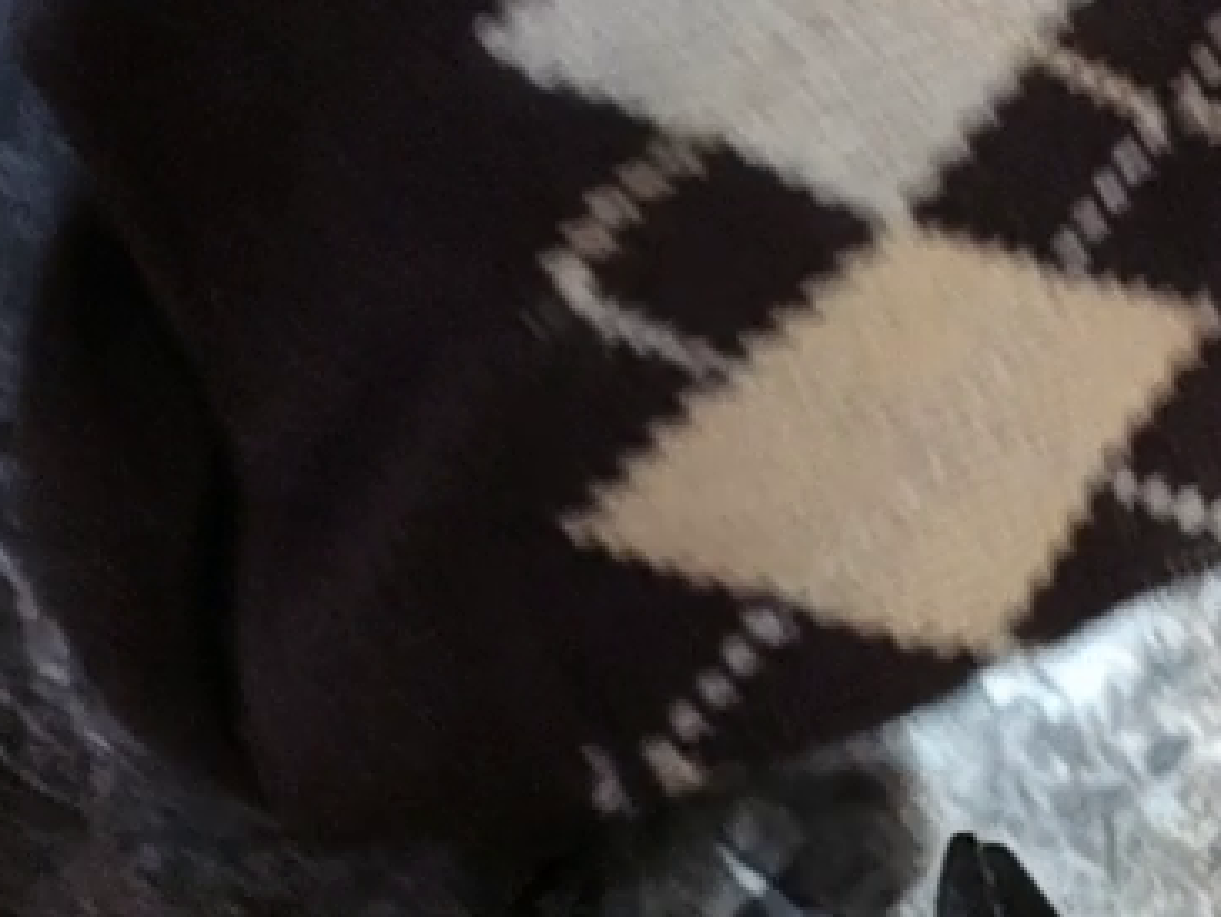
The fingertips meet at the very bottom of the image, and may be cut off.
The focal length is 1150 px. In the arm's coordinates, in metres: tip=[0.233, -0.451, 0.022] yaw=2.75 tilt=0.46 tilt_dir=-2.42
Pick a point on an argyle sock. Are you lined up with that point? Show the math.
Argyle sock: pixel (848, 256)
Going straight down, the gripper lands at: (754, 847)
Error right in the image ≈ 0.004 m
Error up in the image ≈ 0.055 m
Image right, in the arm's axes = (cos(yaw), sin(yaw)) = (cos(2.75), sin(2.75)) = (-0.924, 0.382)
Image up, in the arm's axes = (-sin(yaw), cos(yaw)) = (-0.382, -0.924)
Move = error right × image right + error up × image up = 0.004 × (-0.924, 0.382) + 0.055 × (-0.382, -0.924) = (-0.025, -0.049) m
New position = tip + move = (0.233, -0.451) + (-0.025, -0.049) = (0.208, -0.500) m
Length of the move = √((-0.025)² + (-0.049)²) = 0.055 m
Lined up (within 0.02 m)? 0.055 ≥ 0.02, so no
